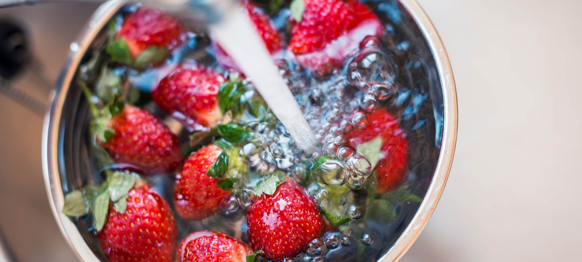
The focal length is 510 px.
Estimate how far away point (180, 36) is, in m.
0.229
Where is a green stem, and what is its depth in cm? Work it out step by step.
Position in the image: (89, 99)
Edges: (82, 82), (97, 117)
Size in pixels = √((97 − 82)² + (117 − 82)²) = 38 px
True size ≈ 1.6 cm
Depth = focal length × true size ÷ size in pixels = 510 × 1.6 ÷ 38 = 21.5 cm
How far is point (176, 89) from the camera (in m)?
0.220
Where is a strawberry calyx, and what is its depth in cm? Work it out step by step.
Position in the image: (102, 197)
Edges: (65, 214), (141, 179)
Size in pixels = √((141 − 65)² + (214 − 179)²) = 84 px
True size ≈ 3.4 cm
Depth = focal length × true size ÷ size in pixels = 510 × 3.4 ÷ 84 = 20.6 cm
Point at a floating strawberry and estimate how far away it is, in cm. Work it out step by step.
Position in the image: (137, 138)
Edges: (93, 113), (180, 163)
Size in pixels = √((180 − 93)² + (163 − 113)²) = 100 px
True size ≈ 4.2 cm
Depth = focal length × true size ÷ size in pixels = 510 × 4.2 ÷ 100 = 21.4 cm
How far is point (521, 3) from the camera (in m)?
0.258
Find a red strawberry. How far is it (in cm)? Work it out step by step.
Position in the image: (387, 148)
Edges: (374, 111), (397, 188)
Size in pixels = √((397 − 374)² + (188 − 111)²) = 80 px
True size ≈ 3.2 cm
Depth = focal length × true size ÷ size in pixels = 510 × 3.2 ÷ 80 = 20.4 cm
